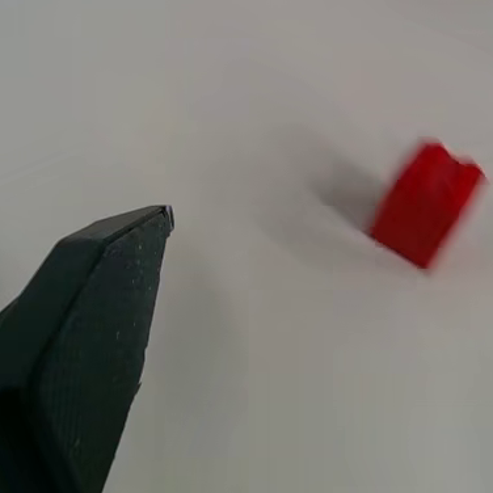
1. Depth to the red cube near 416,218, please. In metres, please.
0.197m
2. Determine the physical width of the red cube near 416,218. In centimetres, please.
2.7cm
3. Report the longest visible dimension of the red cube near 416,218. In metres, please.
0.043m
